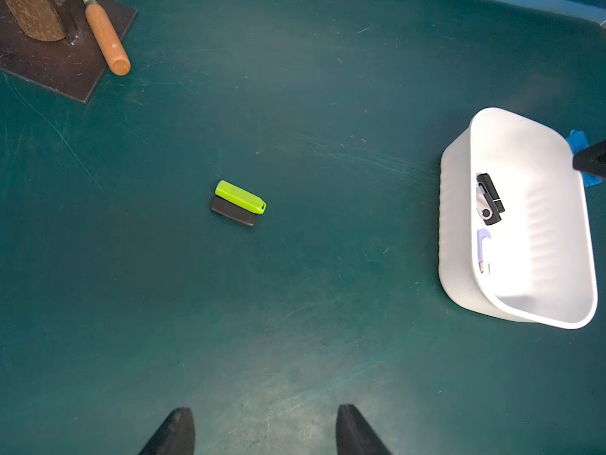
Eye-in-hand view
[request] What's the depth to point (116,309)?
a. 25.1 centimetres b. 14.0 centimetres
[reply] a. 25.1 centimetres
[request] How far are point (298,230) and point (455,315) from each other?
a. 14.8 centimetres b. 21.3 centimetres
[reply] b. 21.3 centimetres
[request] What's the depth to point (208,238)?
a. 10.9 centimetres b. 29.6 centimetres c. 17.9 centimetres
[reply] b. 29.6 centimetres
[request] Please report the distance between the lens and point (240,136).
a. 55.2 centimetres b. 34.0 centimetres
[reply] b. 34.0 centimetres
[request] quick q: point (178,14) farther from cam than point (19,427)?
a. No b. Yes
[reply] b. Yes
